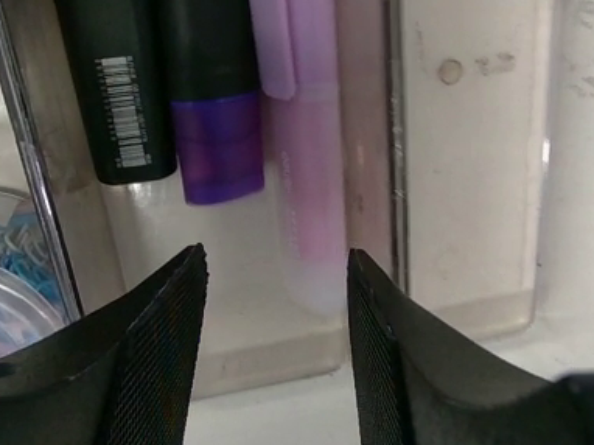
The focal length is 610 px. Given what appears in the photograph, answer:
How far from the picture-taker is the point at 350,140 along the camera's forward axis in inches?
7.90

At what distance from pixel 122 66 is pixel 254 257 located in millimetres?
82

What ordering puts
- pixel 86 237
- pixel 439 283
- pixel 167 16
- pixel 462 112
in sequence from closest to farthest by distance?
pixel 167 16 < pixel 86 237 < pixel 462 112 < pixel 439 283

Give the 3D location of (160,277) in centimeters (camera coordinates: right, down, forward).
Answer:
(-2.7, 1.1, 12.1)

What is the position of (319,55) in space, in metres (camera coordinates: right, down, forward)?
(0.006, -0.046, 0.163)

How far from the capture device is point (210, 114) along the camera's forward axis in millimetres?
169

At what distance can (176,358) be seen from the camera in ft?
0.40

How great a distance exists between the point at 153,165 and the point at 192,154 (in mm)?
13

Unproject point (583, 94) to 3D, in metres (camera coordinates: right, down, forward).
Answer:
(0.092, -0.041, 0.192)

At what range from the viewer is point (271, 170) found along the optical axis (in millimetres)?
198

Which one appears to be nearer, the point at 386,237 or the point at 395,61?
the point at 395,61

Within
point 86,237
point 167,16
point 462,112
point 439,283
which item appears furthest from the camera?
point 439,283

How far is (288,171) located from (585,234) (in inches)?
4.12

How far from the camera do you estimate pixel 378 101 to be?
196mm

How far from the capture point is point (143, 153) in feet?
0.57

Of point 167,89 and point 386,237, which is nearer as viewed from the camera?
point 167,89

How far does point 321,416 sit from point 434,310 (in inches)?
2.49

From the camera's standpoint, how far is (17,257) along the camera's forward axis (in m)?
0.16

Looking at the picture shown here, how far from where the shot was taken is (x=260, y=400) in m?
0.24

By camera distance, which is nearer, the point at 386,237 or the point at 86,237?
the point at 86,237

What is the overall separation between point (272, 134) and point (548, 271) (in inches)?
4.91

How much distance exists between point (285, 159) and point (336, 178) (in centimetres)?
1.6

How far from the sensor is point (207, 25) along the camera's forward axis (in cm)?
15.9
